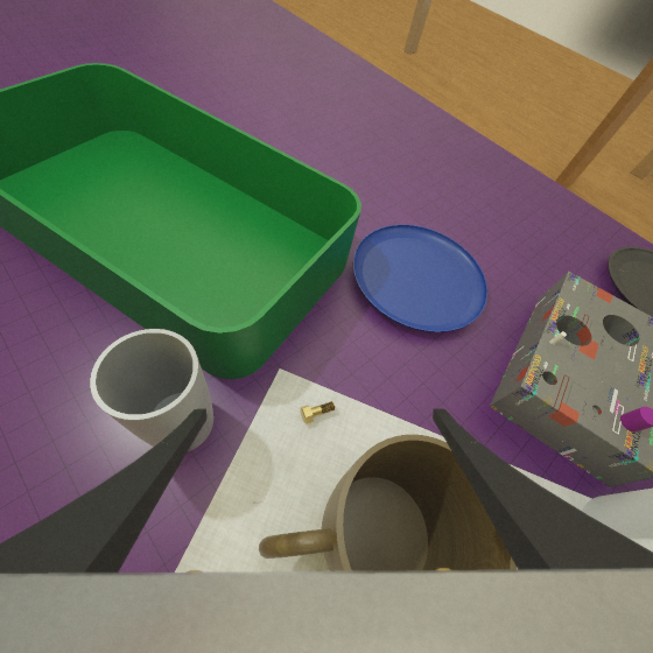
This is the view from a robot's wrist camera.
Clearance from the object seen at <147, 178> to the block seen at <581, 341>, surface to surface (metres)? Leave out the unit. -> 0.185
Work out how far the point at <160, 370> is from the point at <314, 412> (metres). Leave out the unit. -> 0.116
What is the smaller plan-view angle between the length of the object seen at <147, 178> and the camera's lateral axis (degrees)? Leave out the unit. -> 33
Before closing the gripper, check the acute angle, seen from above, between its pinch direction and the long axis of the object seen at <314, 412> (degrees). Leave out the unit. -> 21
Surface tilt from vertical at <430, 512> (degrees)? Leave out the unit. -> 6
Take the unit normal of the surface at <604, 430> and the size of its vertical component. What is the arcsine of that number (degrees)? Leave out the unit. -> 89
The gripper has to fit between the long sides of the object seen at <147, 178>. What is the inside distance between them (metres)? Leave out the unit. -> 0.191
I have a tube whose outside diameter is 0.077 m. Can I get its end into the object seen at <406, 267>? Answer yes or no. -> yes
